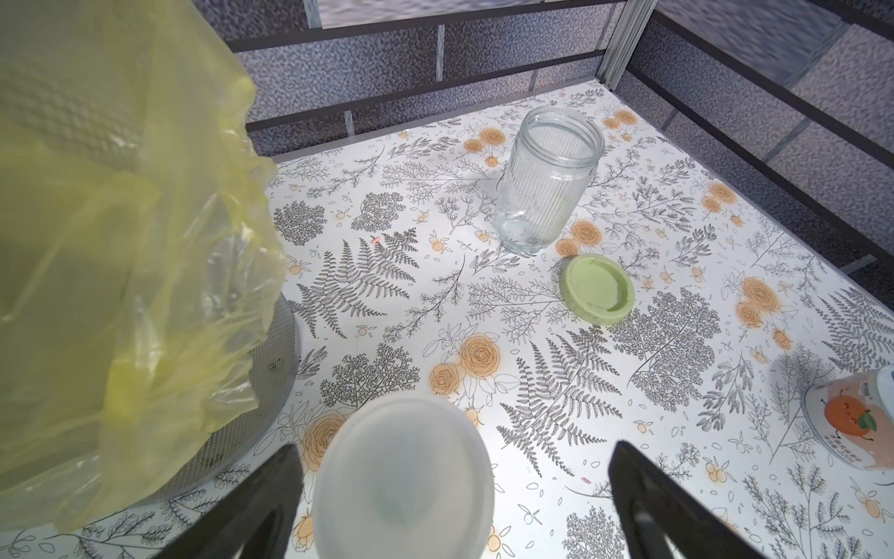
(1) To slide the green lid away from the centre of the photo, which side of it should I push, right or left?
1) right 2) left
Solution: 2) left
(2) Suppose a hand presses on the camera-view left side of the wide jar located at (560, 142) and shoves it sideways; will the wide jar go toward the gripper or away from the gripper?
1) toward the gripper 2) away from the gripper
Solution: 2) away from the gripper
